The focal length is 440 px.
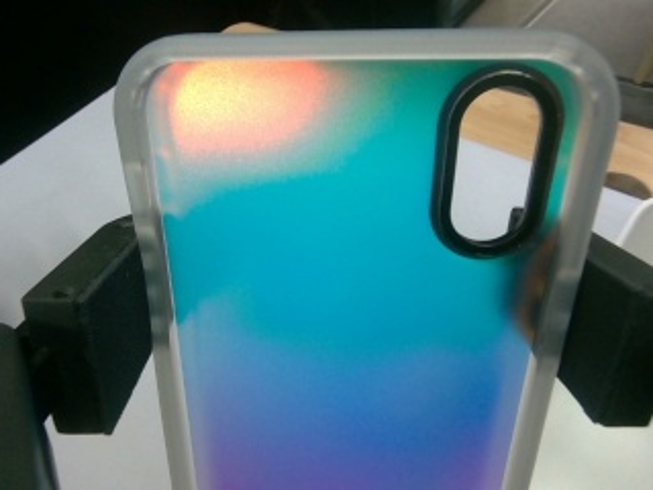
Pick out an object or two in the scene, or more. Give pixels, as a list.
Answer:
- phone case [331,307]

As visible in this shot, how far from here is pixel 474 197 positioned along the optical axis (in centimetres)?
35.0

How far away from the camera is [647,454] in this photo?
226 mm

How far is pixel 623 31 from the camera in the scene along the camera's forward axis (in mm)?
1552

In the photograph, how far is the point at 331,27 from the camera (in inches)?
60.07

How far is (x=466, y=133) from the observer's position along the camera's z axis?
43.1 centimetres

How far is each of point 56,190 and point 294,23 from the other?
4.243 ft

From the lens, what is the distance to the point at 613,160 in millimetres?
384

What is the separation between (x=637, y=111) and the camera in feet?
4.517

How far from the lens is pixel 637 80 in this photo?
4.740 feet

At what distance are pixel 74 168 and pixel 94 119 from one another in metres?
0.088

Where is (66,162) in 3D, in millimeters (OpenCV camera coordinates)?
(-296, -94, 487)

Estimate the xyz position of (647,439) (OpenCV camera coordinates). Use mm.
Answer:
(161, 98, 230)
